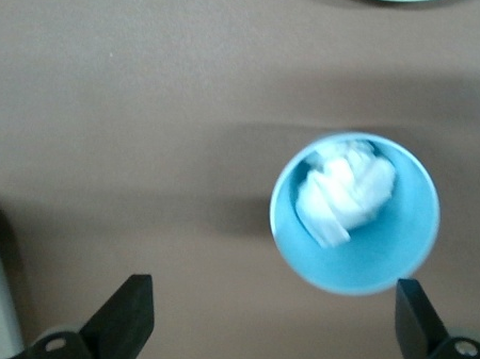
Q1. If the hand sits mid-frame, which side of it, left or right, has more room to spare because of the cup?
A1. left

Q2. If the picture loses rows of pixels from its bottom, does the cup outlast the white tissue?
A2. no

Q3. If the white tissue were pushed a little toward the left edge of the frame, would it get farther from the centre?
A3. no

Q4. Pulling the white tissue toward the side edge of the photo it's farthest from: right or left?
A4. left

